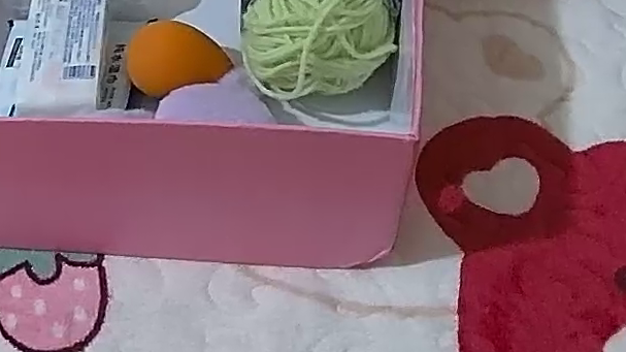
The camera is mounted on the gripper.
Operator: Scanning the photo from its right edge to its left, does the centre come after or before the orange egg-shaped sponge?
[A] after
[B] before
Robot: [B]
Operator: To switch this shot from landscape to portrait, suppose you rotate it a quarter turn to the right, clockwise. Would the orange egg-shaped sponge then sit below or above the green yarn skein?
[A] above
[B] below
Robot: [A]
